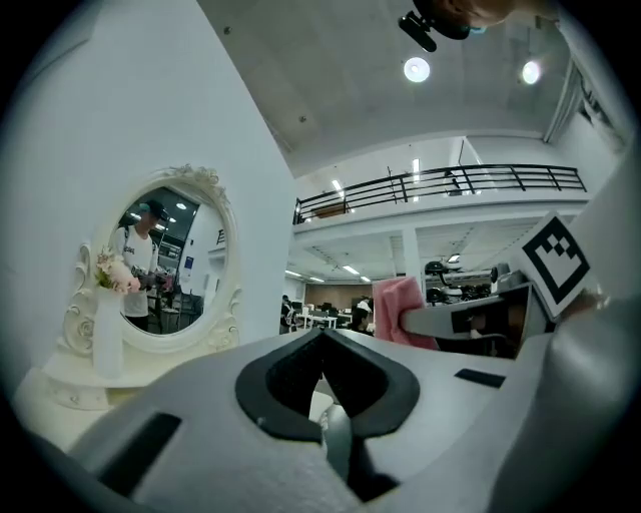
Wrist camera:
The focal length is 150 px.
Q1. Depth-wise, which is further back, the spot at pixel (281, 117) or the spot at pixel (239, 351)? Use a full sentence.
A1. Checking the spot at pixel (281, 117) against the spot at pixel (239, 351), the farther from the camera turns out to be the spot at pixel (281, 117).

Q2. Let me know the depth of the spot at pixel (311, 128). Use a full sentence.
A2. Seen from the camera, the spot at pixel (311, 128) lies at a depth of 3.72 m.

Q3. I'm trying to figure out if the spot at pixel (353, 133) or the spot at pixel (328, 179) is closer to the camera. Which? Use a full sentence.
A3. Checking the spot at pixel (353, 133) against the spot at pixel (328, 179), the one with less depth is the spot at pixel (353, 133).

